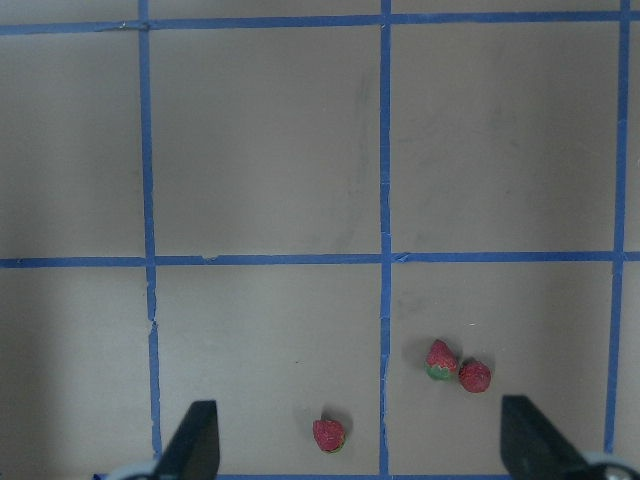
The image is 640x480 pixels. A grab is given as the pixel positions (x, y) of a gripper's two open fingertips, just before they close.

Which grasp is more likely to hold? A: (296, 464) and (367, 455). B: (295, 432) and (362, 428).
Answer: B

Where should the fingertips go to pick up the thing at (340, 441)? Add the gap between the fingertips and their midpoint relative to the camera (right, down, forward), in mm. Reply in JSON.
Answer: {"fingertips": [[303, 430], [354, 430]], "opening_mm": 52, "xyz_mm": [8, 196, 483]}

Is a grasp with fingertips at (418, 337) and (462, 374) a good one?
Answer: No

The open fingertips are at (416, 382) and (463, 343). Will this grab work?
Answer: Yes

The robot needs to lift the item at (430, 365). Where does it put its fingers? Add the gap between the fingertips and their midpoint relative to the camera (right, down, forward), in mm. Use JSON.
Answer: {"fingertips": [[415, 373], [458, 344]], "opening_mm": 53, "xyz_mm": [118, 120, 475]}

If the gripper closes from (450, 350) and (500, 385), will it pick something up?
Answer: No

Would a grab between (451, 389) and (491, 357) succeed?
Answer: Yes

